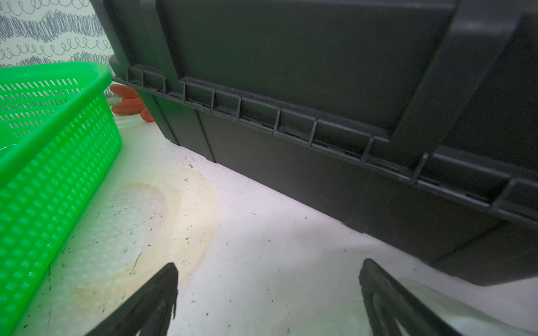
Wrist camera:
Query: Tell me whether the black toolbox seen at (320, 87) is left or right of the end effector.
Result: right
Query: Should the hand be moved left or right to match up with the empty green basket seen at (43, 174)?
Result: left
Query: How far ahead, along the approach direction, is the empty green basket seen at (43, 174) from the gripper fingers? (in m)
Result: about 0.077 m
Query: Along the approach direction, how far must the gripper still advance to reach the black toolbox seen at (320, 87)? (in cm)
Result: about 5.7 cm
